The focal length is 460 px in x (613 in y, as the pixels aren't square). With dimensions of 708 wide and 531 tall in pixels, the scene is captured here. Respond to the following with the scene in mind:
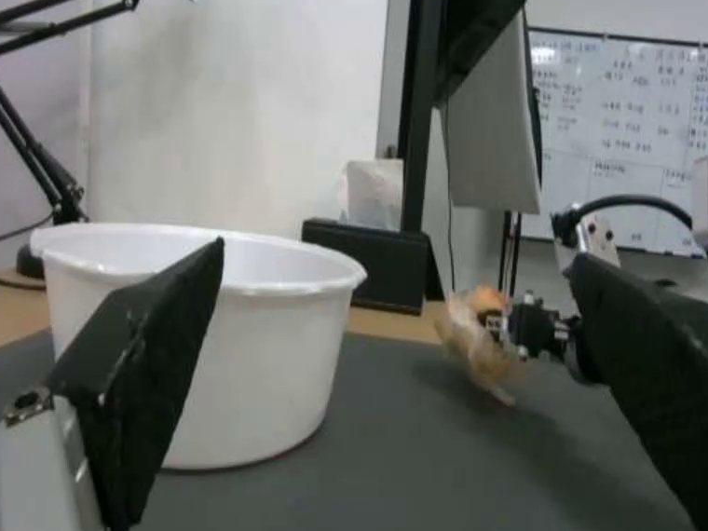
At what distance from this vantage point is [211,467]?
0.897 ft

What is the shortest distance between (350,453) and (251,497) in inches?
3.18

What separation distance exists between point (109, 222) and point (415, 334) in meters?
0.621

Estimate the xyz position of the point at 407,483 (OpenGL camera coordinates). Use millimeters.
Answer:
(35, -105, -291)

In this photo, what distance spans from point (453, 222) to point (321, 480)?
2.760m

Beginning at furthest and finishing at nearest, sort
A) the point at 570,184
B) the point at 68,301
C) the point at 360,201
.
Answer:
1. the point at 570,184
2. the point at 360,201
3. the point at 68,301

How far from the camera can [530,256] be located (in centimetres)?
287.2

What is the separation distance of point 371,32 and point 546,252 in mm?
2383

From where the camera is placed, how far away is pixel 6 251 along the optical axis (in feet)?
2.752

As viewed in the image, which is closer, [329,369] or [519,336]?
[329,369]

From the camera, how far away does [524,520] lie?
0.268 meters

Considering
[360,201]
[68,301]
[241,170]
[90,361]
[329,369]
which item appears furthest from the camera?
[241,170]

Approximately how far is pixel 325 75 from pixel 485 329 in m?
0.537

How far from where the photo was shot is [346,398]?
0.395 metres

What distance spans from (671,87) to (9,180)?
10.350 feet

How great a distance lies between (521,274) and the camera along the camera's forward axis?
113.74 inches

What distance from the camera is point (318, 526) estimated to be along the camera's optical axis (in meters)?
0.242

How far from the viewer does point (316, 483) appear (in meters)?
0.277

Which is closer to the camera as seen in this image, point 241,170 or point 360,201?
point 360,201

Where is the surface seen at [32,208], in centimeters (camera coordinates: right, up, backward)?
(-59.4, 7.9, -83.5)

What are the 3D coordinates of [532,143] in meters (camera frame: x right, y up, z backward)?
(0.693, 0.355, -1.737)

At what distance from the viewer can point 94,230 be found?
0.367 metres

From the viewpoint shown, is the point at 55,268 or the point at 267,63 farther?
the point at 267,63
